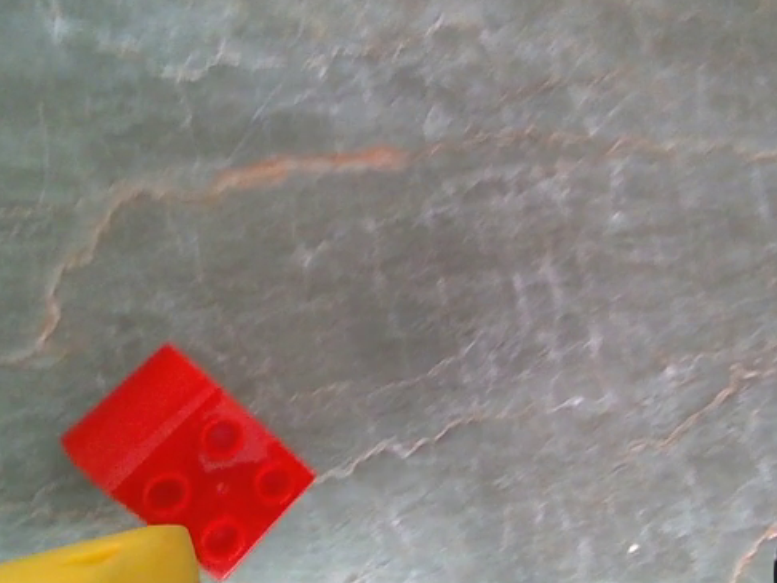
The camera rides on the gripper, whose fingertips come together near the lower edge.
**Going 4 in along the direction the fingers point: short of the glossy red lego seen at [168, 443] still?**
no

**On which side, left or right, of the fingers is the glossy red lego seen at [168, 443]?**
left

